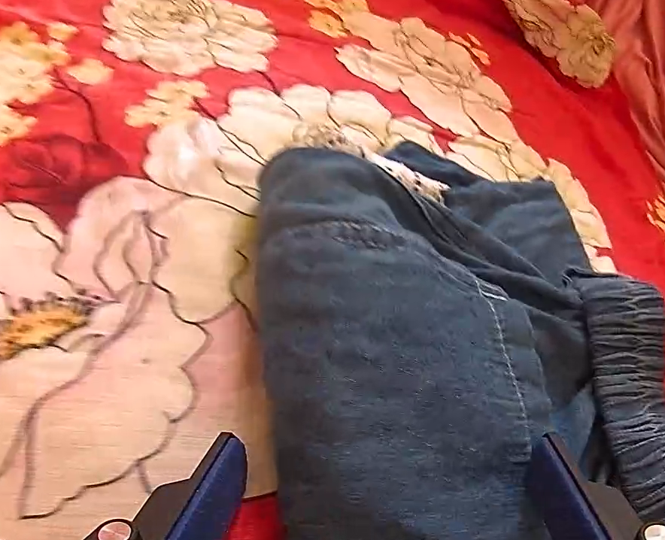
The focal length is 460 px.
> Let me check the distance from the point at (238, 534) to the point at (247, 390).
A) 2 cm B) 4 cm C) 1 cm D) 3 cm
B
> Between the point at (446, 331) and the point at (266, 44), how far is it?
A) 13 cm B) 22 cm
B
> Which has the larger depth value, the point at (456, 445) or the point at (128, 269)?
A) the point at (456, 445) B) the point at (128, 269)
B
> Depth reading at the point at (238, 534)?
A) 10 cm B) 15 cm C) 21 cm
A
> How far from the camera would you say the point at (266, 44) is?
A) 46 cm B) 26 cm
B
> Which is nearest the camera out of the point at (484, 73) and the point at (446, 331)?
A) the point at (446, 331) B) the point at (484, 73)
A
